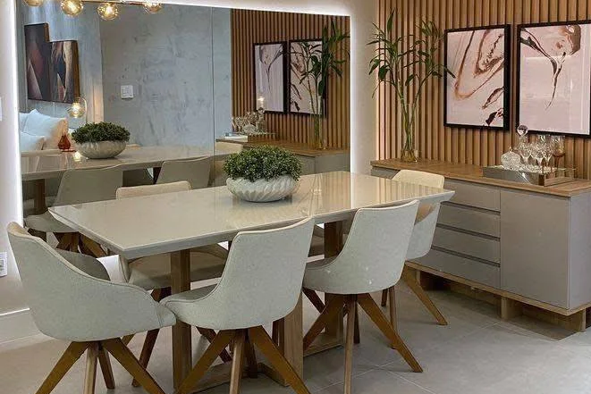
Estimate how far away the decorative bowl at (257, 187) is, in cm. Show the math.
Endpoints: (227, 187), (297, 184)
Physical size ≈ 34.6 cm
Size in pixels = √((297 - 227)² + (187 - 184)²) = 70 px
Focal length ≈ 690 px
Depth = focal length · physical size / size in pixels = 690 · 34.6 / 70 = 341.1 cm
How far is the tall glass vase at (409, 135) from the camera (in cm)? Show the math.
Endpoints: (409, 115), (409, 162)
Physical size ≈ 34.2 cm
Size in pixels = 162 - 115 = 47 px
Depth = focal length · physical size / size in pixels = 690 · 34.2 / 47 = 502.1 cm
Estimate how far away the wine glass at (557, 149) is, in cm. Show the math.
Endpoints: (556, 135), (559, 166)
Physical size ≈ 18.7 cm
Size in pixels = √((559 - 556)² + (166 - 135)²) = 31 px
Depth = focal length · physical size / size in pixels = 690 · 18.7 / 31 = 416.2 cm
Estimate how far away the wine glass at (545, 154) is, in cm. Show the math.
Endpoints: (543, 135), (548, 171)
Physical size ≈ 21.2 cm
Size in pixels = √((548 - 543)² + (171 - 135)²) = 36 px
Depth = focal length · physical size / size in pixels = 690 · 21.2 / 36 = 406.3 cm
